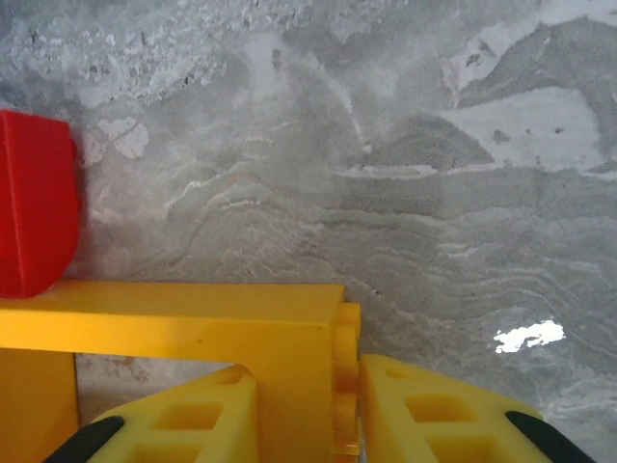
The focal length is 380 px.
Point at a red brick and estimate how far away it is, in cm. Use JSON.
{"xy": [34, 217], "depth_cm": 9.8}
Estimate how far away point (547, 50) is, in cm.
8.8
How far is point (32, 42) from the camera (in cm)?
11.4
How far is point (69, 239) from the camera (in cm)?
11.1
